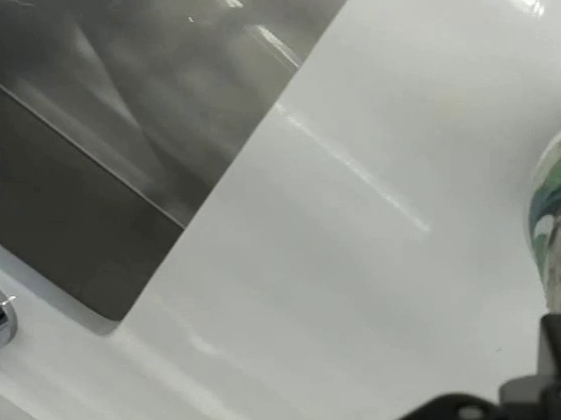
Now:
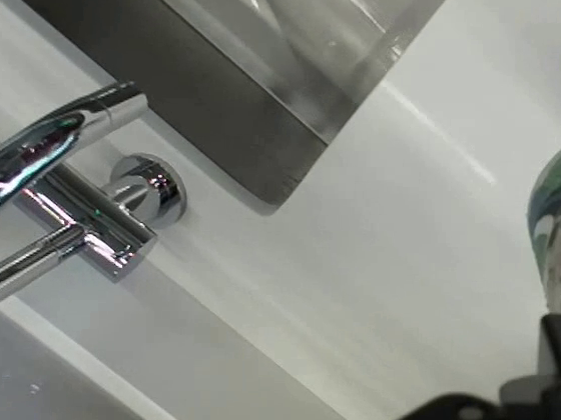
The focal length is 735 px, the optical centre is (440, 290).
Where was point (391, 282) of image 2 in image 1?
[243, 400]
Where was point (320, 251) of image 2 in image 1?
[165, 370]
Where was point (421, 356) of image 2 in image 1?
out of view
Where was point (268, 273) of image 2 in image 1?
[113, 393]
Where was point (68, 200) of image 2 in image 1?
out of view
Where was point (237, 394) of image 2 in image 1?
out of view
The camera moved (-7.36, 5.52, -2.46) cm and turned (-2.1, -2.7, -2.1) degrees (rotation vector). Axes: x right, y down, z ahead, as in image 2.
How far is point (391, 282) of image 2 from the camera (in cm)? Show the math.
Same point in image 1: (243, 400)
Lens distortion: small
Without the rotation = (243, 400) rotated by (2.1, 2.7, 2.1) degrees = (277, 365)
Disparity in x = 277 - 391 = -114 px
Pixels from centre = 277 - 440 = -163 px
Depth = (focal length * move right - pixels from centre * move ahead) / disparity = (735 * (-7.36) - (-163) * (-2.46)) / (-114) = (-5409.6 - 400.98) / (-114) = -5810.58 / (-114) = 51.0 cm
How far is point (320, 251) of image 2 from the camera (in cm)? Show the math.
Same point in image 1: (165, 370)
Lens distortion: small
Without the rotation = (165, 370) rotated by (2.1, 2.7, 2.1) degrees = (202, 332)
Disparity in x = 202 - 320 = -118 px
Pixels from centre = 202 - 440 = -238 px
Depth = (focal length * move right - pixels from centre * move ahead) / disparity = (735 * (-7.36) - (-238) * (-2.46)) / (-118) = (-5409.6 - 585.48) / (-118) = -5995.08 / (-118) = 50.8 cm
